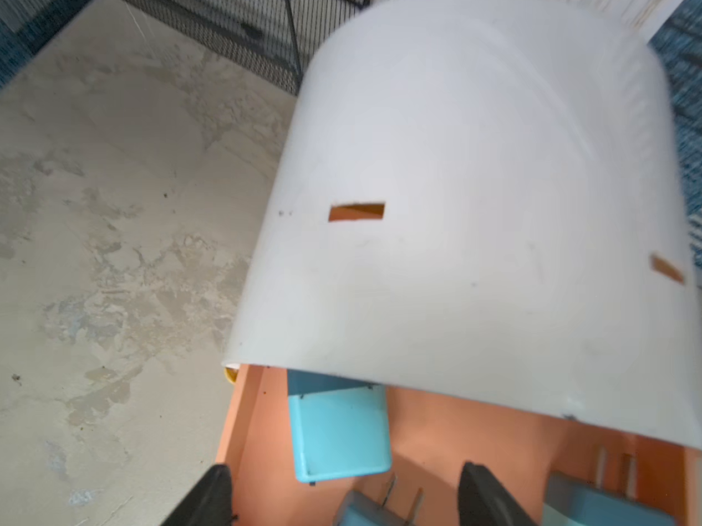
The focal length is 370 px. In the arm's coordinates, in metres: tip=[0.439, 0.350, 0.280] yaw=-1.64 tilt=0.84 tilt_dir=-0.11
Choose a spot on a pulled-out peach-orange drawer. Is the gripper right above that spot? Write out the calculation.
Pulled-out peach-orange drawer: pixel (449, 431)
Spot straight below the gripper: (343, 469)
Error right in the picture ≈ 0.052 m
Error up in the picture ≈ 0.015 m
Picture right, in the arm's axes = (cos(yaw), sin(yaw)) = (cos(-1.64), sin(-1.64)) = (-0.069, -0.998)
Picture up, in the arm's axes = (-sin(yaw), cos(yaw)) = (0.998, -0.069)
Move = error right × picture right + error up × picture up = 0.052 × (-0.069, -0.998) + 0.015 × (0.998, -0.069) = (0.011, -0.053) m
Goal = tip + move = (0.439, 0.350) + (0.011, -0.053) = (0.450, 0.297) m
Distance to move = √(0.011² + (-0.053)²) = 0.054 m
Lined up (within 0.02 m)? 0.054 ≥ 0.02, so no
